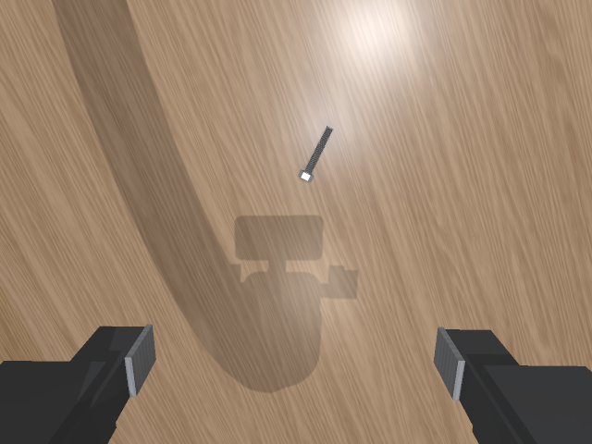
the point at (192,356) vs the point at (373,41), which is further away
the point at (192,356)
What's the depth of the bolt at pixel (315,156) in this frame?
38.2 centimeters
From the camera, how far is the point at (379,24)?
35.7 centimeters
